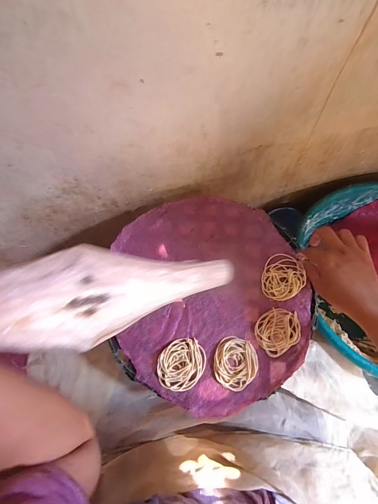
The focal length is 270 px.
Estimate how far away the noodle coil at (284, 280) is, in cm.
46.6
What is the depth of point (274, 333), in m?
0.430
